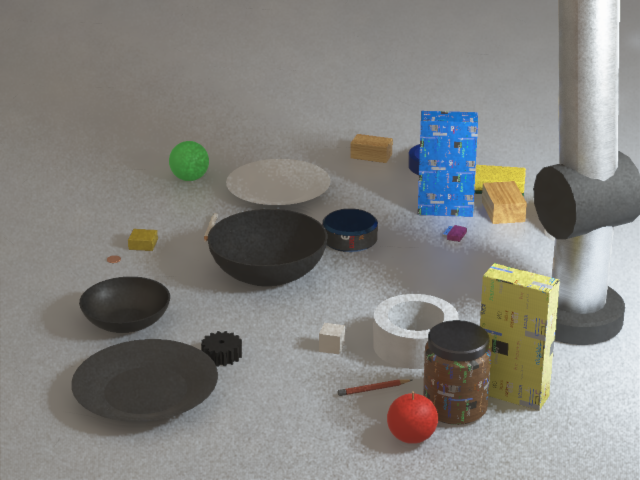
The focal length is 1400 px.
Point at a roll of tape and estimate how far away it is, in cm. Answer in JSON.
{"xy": [404, 321], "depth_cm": 192.1}
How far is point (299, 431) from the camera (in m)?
1.730
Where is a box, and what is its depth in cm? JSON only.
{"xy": [519, 333], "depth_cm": 172.8}
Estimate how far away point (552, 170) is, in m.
1.824
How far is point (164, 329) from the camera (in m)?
1.937
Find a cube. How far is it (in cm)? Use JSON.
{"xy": [331, 338], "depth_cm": 187.1}
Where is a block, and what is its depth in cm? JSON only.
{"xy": [142, 239], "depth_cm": 212.4}
